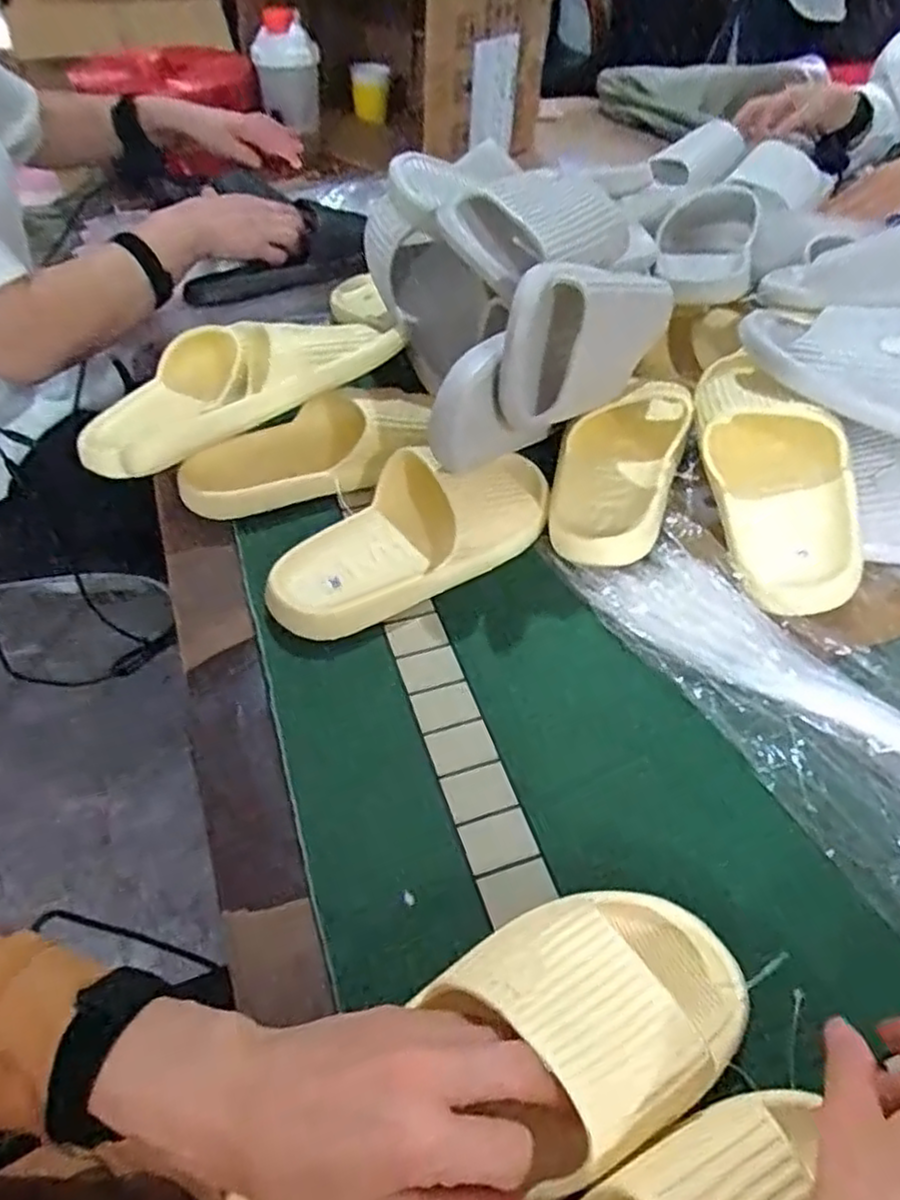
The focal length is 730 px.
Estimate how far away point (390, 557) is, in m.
0.507
